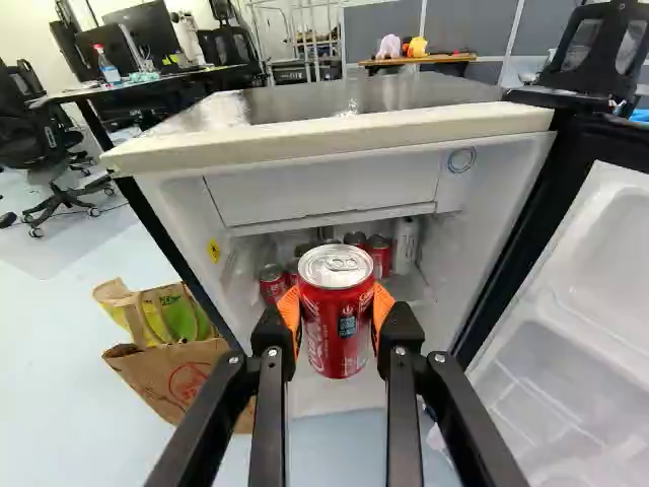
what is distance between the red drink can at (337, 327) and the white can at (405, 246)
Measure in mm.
Approx. 415 mm
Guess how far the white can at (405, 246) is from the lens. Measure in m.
Approx. 0.553 m
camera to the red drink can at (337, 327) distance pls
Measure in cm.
Approx. 17.6 cm
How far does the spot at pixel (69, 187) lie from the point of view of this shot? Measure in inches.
Approx. 87.2 in
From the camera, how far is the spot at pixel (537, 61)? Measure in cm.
Approx. 229.8 cm
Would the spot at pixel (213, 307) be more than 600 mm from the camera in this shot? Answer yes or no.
No
